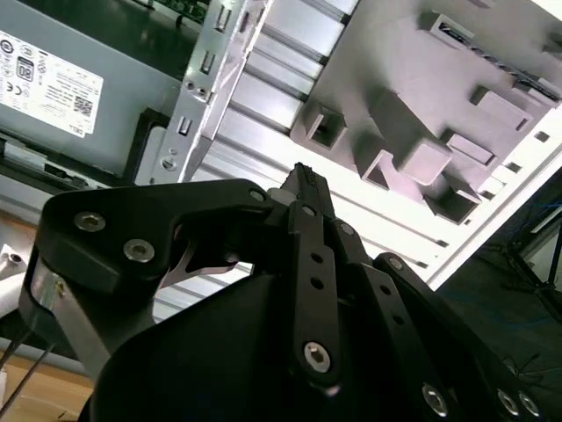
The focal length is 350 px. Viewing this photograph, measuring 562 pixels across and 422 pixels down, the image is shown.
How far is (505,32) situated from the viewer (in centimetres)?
30.7

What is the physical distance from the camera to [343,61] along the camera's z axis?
326 mm

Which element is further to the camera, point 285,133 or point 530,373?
point 530,373

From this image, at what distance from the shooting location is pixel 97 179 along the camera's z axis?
22.2 centimetres

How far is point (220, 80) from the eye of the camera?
193mm

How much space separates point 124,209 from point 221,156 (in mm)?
311

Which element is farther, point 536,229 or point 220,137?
point 536,229

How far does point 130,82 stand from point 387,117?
0.21 m

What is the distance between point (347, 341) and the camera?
0.266 ft

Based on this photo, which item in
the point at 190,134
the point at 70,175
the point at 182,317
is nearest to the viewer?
the point at 182,317

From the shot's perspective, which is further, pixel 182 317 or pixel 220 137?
pixel 220 137

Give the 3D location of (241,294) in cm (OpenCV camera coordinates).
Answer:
(-0.9, 2.0, 8.1)

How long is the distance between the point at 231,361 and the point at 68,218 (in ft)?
0.15

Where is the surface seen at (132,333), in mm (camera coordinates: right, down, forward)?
(-30, 25, 70)

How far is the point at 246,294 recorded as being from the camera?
0.269 feet

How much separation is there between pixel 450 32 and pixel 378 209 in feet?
0.65

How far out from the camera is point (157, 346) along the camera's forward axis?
0.198ft

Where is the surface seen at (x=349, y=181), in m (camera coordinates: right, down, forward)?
(0.080, -0.030, 0.396)

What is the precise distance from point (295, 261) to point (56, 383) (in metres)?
1.01

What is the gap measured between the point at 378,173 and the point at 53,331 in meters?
0.34

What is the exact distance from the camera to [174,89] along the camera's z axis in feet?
0.65

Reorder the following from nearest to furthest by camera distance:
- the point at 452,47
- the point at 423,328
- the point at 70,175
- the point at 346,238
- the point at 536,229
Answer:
the point at 423,328, the point at 346,238, the point at 70,175, the point at 452,47, the point at 536,229

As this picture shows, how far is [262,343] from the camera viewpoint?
0.07m
